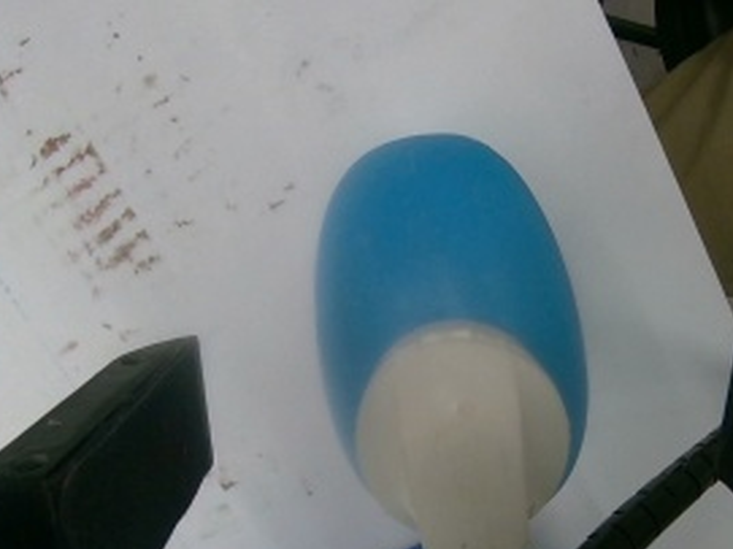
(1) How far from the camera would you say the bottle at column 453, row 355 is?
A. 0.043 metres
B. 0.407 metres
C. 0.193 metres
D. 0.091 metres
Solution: D
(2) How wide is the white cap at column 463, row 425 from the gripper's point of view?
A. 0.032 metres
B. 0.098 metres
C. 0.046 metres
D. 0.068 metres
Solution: A
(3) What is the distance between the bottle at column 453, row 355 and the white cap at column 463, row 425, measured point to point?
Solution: 0.012 metres
